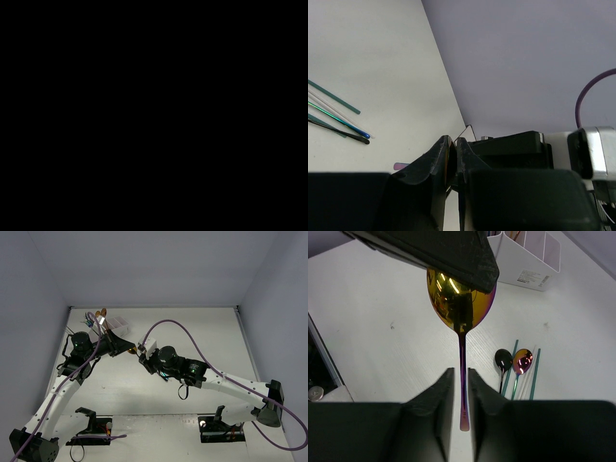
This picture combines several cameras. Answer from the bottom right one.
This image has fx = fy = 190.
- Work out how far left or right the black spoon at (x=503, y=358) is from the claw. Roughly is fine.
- right by 9 cm
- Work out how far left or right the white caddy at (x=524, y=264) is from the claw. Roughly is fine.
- right by 14 cm
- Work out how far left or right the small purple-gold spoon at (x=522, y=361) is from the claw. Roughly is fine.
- right by 13 cm
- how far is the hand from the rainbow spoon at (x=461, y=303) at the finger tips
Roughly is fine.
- 6 cm
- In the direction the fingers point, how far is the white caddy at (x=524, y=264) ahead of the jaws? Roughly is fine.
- 32 cm
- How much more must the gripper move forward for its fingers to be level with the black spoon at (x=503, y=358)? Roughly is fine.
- 16 cm
